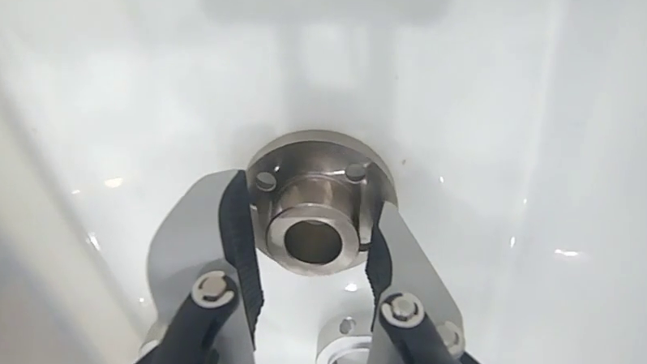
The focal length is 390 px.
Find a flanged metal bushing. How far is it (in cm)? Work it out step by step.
Position in the image: (321, 185)
Endpoints: (312, 131), (334, 272)
Size in the image = √((334 − 312)² + (272 − 131)²) = 143 px
Real size ≈ 4.7 cm
Distance from the camera = focal length × real size / size in the image = 390 × 4.7 / 143 = 12.8 cm
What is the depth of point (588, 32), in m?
0.10
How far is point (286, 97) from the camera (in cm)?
12.2
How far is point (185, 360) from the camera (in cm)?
7.4
